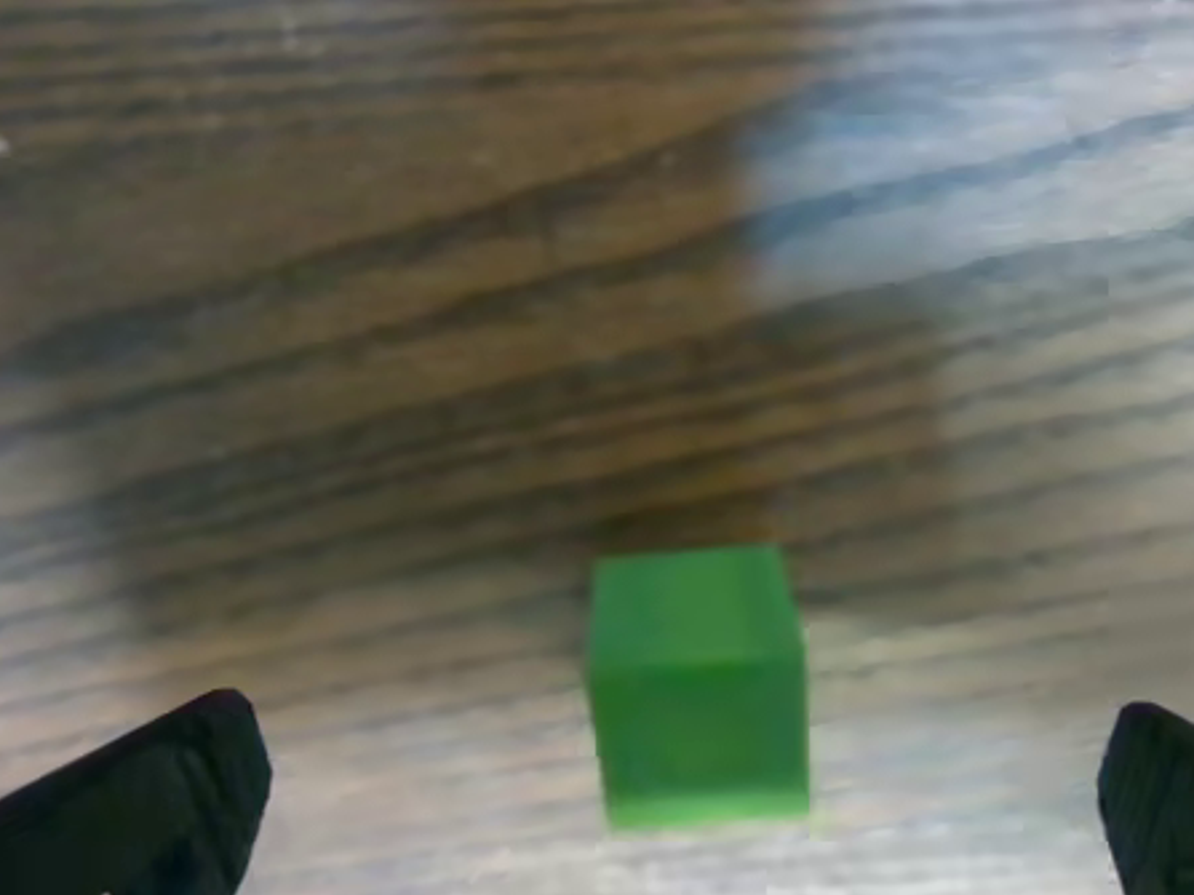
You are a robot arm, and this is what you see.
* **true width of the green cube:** 2.4 cm
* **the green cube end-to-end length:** 3.5 cm
